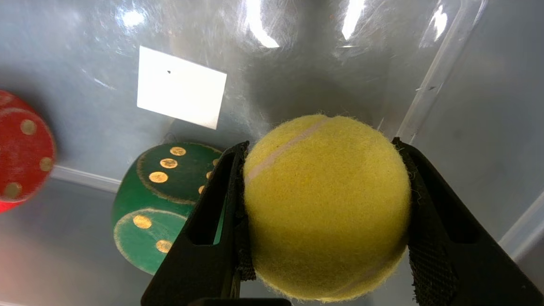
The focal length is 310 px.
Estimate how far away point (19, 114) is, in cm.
14.2
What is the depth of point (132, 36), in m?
0.139
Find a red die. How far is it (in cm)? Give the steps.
Location: (20, 140)
Edge pixels: (22, 101), (22, 202)
Size in pixels = 202 - 101 = 101 px
True size ≈ 4.9 cm
Distance = focal length * true size / size in pixels = 310 * 4.9 / 101 = 15.0 cm
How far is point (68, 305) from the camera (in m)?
0.133
